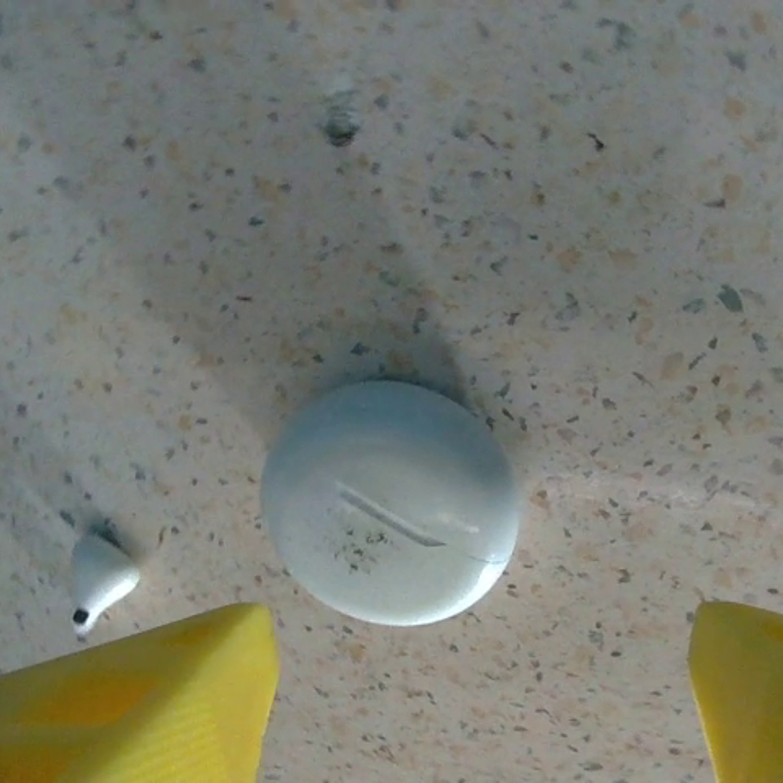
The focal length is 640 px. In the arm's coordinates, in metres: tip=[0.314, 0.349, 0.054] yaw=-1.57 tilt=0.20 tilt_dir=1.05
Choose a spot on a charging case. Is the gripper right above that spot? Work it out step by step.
Charging case: pixel (392, 501)
Spot straight below the gripper: (502, 546)
Error right in the picture ≈ -0.019 m
Error up in the picture ≈ 0.010 m
Picture right, in the arm's axes = (cos(yaw), sin(yaw)) = (cos(-1.57), sin(-1.57)) = (0.001, -1.000)
Picture up, in the arm's axes = (-sin(yaw), cos(yaw)) = (1.000, 0.001)
Move = error right × picture right + error up × picture up = -0.019 × (0.001, -1.000) + 0.010 × (1.000, 0.001) = (0.010, 0.019) m
Goal = tip + move = (0.314, 0.349) + (0.010, 0.019) = (0.324, 0.368) m
Length of the move = √(0.010² + 0.019²) = 0.021 m
Lined up (within 0.02 m)? 0.021 ≥ 0.02, so no
